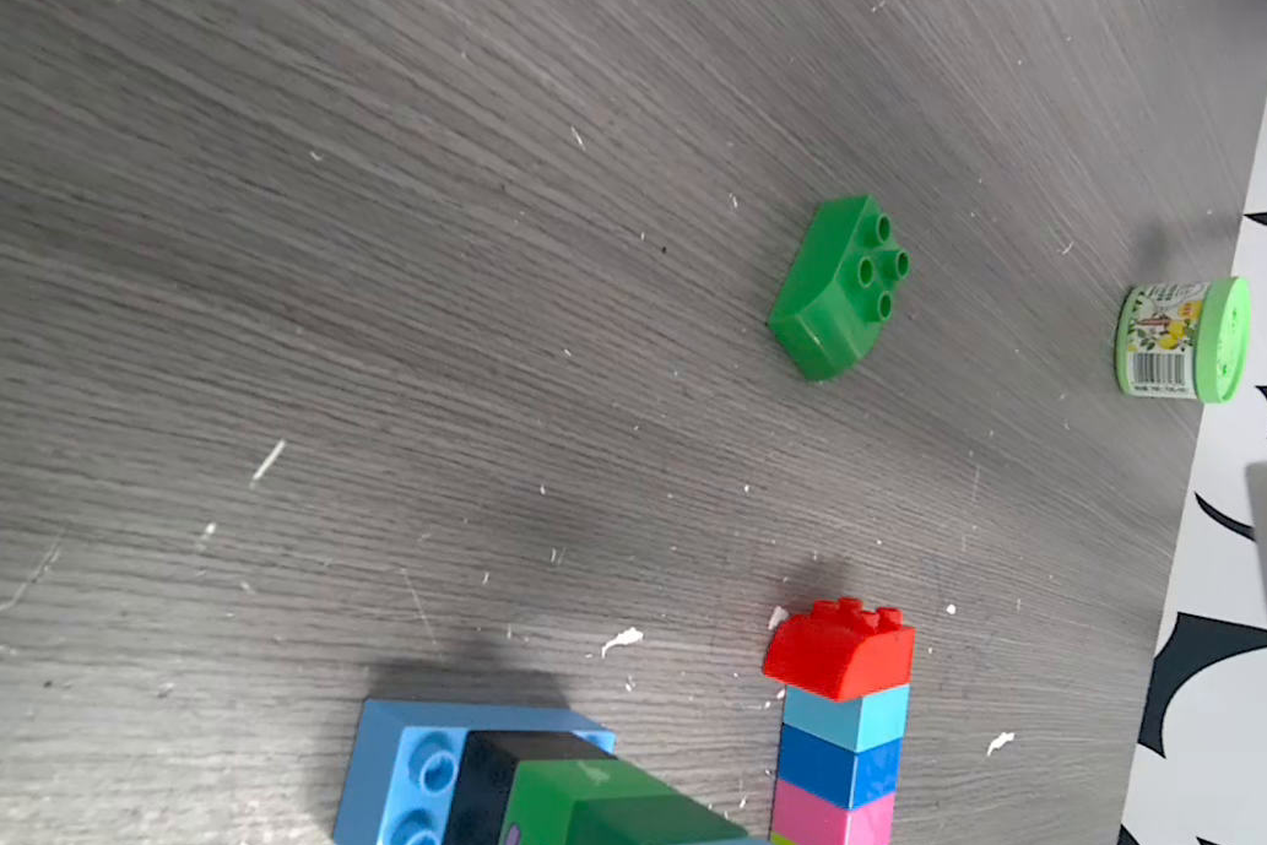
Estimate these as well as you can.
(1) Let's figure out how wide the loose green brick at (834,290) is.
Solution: 3.5cm
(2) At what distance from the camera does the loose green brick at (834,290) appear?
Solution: 25.7cm
